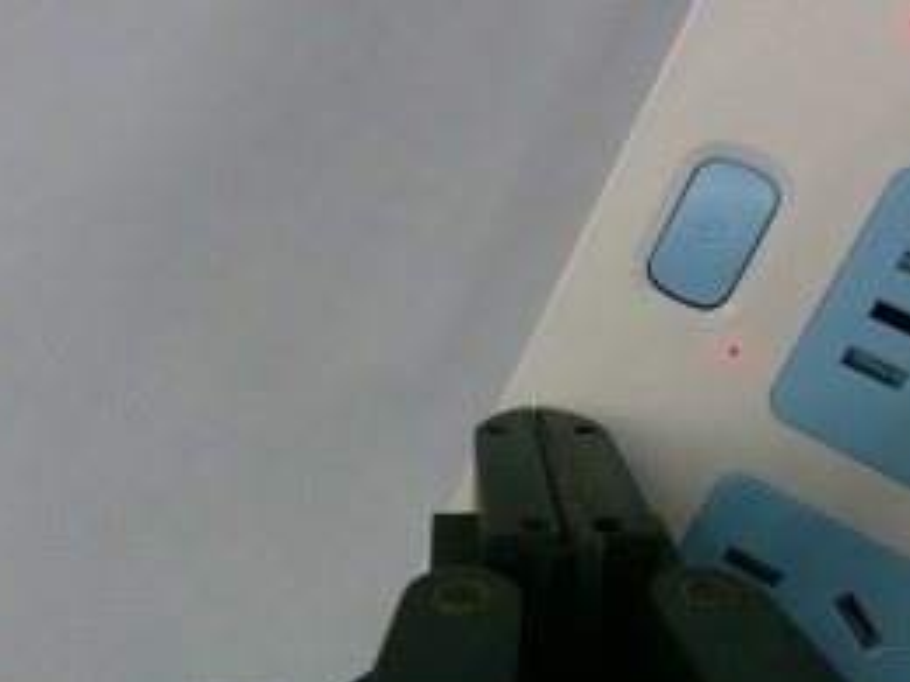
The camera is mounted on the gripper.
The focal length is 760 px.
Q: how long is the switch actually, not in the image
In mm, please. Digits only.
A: 18
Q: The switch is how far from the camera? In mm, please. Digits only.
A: 97
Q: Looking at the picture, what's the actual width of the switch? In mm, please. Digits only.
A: 11
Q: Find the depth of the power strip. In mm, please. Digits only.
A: 92
